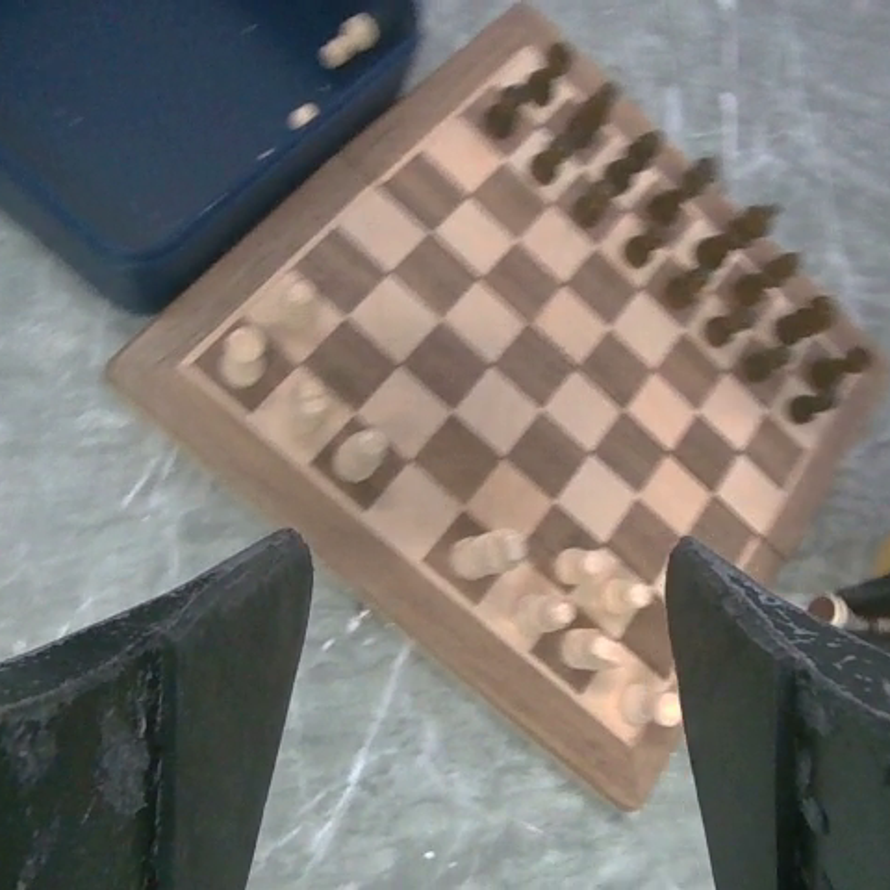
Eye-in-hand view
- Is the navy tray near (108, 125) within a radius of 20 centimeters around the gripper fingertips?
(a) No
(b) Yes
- a
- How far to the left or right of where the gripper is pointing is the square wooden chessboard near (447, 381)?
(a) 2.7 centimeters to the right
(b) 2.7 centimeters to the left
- b
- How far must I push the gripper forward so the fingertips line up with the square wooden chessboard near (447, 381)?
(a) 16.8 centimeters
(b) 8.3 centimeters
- a
